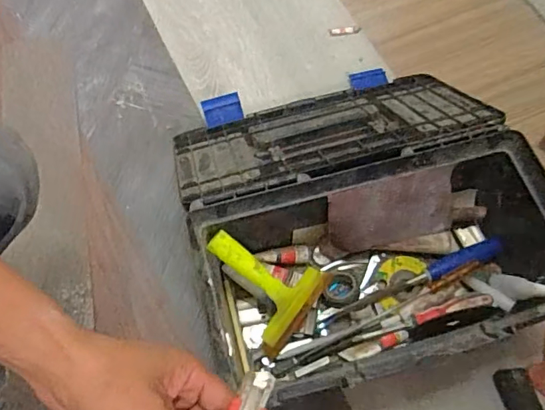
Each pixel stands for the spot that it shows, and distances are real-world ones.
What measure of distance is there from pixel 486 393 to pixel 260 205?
0.346 meters

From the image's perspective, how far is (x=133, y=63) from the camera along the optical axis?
0.778 meters

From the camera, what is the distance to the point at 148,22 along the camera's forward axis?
810mm

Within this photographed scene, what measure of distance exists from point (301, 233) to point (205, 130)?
0.699 ft

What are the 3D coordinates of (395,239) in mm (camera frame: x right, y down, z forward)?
(152, 43, 591)

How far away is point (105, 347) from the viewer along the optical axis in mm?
320

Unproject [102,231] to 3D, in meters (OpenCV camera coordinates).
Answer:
(-0.233, 0.036, 0.655)

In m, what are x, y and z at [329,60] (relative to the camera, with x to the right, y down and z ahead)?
(0.092, -0.234, 0.778)

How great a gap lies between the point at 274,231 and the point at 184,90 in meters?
0.310

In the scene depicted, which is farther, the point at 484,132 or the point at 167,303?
the point at 167,303

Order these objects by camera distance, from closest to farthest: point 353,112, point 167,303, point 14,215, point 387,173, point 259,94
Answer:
point 14,215 < point 387,173 < point 167,303 < point 353,112 < point 259,94

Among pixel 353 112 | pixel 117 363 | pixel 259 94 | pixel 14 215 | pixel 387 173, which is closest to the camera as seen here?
pixel 117 363

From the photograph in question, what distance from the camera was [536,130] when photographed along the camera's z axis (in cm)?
72.2

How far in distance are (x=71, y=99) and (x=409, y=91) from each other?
0.516 meters

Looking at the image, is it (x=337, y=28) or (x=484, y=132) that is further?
(x=337, y=28)

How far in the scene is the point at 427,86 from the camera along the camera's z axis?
0.689 m

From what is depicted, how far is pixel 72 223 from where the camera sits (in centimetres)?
66.2

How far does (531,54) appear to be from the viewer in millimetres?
768

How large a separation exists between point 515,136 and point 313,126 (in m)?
0.248

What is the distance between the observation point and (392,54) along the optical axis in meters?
0.785

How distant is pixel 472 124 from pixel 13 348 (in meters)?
0.509

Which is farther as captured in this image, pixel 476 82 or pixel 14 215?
pixel 476 82

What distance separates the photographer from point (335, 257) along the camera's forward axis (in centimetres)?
62.9
